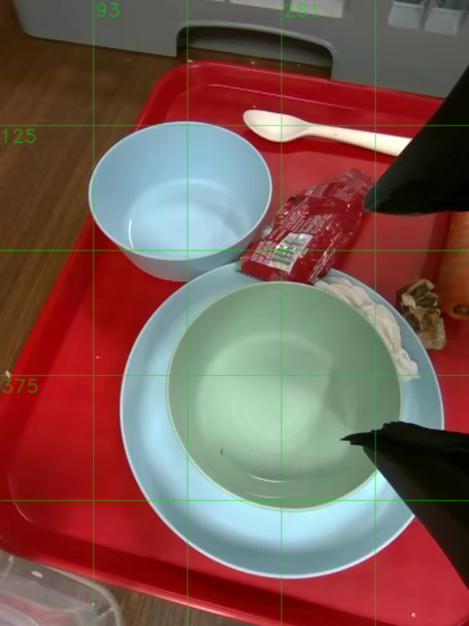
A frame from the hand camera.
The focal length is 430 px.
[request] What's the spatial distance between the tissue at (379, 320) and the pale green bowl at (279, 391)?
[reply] Straight line: 7.5 centimetres.
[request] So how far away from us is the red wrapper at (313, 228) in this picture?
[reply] I'd estimate 28.3 centimetres.
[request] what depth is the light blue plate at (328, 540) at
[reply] 22.3 centimetres from the camera.
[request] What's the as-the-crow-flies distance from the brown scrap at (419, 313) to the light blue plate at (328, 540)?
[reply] About 14.7 centimetres, straight-line.
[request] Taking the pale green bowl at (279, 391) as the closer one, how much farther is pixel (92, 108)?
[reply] I'd say 12.0 centimetres.
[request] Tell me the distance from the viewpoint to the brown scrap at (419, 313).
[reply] I'd say 27.0 centimetres.
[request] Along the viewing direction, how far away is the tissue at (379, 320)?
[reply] Around 25.3 centimetres.
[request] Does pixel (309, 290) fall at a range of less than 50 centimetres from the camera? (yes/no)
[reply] Yes.
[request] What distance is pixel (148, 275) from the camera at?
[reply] Its depth is about 30.2 centimetres.
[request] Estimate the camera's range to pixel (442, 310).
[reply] It's 28.1 centimetres away.
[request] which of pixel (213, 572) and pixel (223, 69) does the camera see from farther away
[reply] That would be pixel (223, 69).
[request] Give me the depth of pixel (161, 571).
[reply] Close to 21.6 centimetres.
